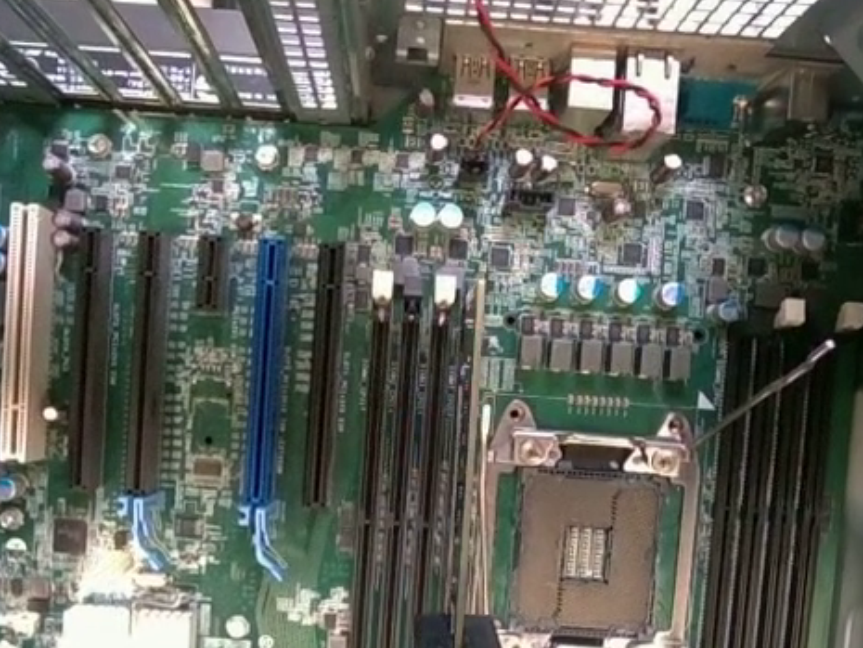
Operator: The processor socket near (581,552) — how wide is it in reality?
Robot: roughly 4.8 centimetres
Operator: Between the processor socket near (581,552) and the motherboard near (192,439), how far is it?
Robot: I'd say 14.2 centimetres.
